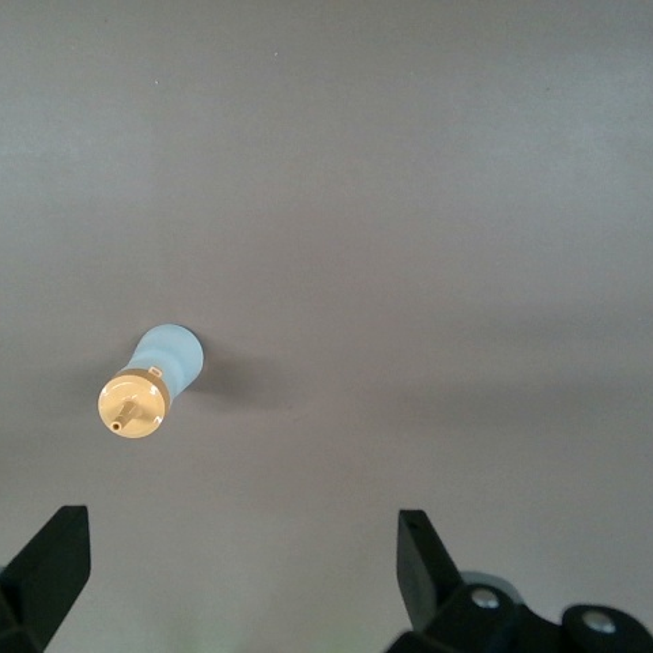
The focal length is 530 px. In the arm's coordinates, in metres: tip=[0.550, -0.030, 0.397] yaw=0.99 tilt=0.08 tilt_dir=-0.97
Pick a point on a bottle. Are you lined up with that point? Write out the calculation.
Bottle: at (153, 378)
Where the gripper would land: (279, 313)
Offset right in the image ≈ -0.098 m
Offset up in the image ≈ -0.028 m
Image right, in the arm's axes = (cos(yaw), sin(yaw)) = (cos(0.99), sin(0.99)) = (0.549, 0.836)
Image up, in the arm's axes = (-sin(yaw), cos(yaw)) = (-0.836, 0.549)
Move = offset right × image right + offset up × image up = -0.098 × (0.549, 0.836) + (-0.028) × (-0.836, 0.549) = (-0.030, -0.097) m
Target = tip + move = (0.550, -0.030) + (-0.030, -0.097) = (0.520, -0.127) m
Distance to move = √((-0.030)² + (-0.097)²) = 0.102 m
Lined up (within 0.02 m)? 0.102 ≥ 0.02, so no
